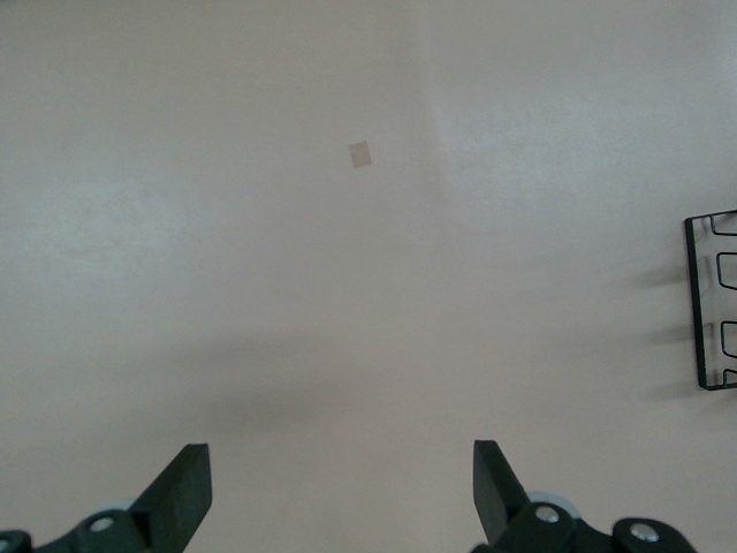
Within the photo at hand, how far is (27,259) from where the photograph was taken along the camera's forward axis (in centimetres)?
58.6

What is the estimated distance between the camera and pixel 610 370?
0.583 metres

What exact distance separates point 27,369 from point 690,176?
90.7cm

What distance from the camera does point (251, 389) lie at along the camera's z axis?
0.596 meters

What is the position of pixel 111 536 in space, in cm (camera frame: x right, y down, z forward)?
(-5.8, 5.7, 9.9)

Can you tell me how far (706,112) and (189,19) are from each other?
65.5 centimetres

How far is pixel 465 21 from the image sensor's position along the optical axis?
1.796 ft

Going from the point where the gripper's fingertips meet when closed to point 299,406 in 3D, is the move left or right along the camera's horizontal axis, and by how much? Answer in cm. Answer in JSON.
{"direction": "left", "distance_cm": 8.6}

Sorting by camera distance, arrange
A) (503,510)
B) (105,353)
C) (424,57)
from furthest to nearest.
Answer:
(105,353), (424,57), (503,510)

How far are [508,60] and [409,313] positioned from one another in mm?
340

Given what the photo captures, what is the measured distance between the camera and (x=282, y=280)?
582 mm

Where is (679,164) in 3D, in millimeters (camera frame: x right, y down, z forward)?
(388, -148, 557)

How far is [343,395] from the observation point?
59.4 cm

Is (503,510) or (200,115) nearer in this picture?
(503,510)

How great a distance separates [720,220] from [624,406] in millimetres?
266

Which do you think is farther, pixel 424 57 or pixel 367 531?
pixel 367 531

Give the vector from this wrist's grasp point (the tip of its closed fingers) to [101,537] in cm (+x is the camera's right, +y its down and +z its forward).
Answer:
(-5.0, -0.5, -6.5)

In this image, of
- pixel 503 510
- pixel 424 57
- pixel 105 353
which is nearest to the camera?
pixel 503 510

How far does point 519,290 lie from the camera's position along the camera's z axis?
0.576 metres

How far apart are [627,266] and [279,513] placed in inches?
22.39

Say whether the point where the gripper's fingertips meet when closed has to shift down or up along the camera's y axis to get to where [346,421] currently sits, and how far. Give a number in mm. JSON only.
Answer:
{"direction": "down", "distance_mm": 124}

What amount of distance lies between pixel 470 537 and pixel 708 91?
2.142ft

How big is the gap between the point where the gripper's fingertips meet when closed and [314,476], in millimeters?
490

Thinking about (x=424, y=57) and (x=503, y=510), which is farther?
(x=424, y=57)

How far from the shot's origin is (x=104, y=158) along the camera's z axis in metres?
0.572

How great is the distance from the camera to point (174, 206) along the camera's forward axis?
1.888 ft

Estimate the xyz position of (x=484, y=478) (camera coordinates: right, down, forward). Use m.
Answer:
(0.034, 0.059, 0.134)
